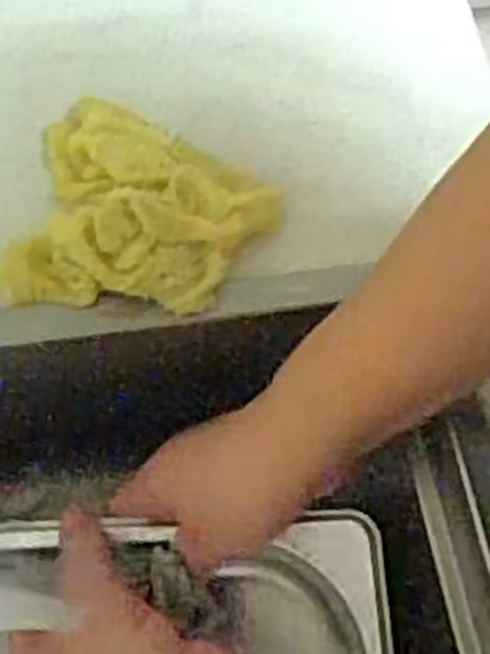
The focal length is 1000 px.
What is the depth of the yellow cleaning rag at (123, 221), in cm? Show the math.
Endpoints: (43, 135), (282, 218)
Physical size ≈ 11.9 cm
Size in the image = √((282 - 43)² + (218 - 135)²) = 253 px
Distance = focal length × physical size / size in the image = 1000 × 11.9 / 253 = 47.0 cm
